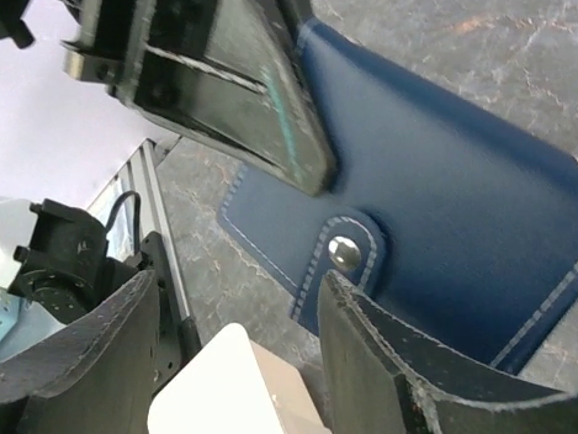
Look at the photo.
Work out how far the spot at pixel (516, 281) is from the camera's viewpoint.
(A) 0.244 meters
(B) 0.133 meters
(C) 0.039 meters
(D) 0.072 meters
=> (B)
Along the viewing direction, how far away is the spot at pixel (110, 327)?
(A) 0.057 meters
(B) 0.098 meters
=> (B)
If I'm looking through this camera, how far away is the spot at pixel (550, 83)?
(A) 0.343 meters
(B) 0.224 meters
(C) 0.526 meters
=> (A)
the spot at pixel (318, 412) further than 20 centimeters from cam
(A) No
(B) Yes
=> (B)
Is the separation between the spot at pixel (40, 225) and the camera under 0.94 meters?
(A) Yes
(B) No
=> (A)
